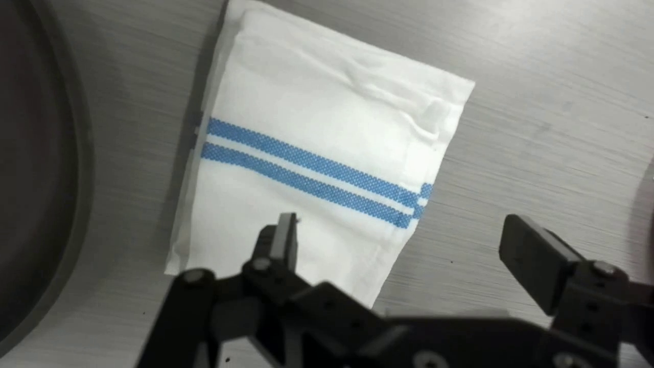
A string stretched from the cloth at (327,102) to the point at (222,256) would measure 12.0 cm.
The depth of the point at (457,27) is 23.8 cm.
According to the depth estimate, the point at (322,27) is 22.1 cm from the camera.
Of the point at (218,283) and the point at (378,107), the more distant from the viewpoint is the point at (378,107).
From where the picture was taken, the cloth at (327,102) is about 23.0 cm away.
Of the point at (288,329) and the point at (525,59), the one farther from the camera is the point at (525,59).
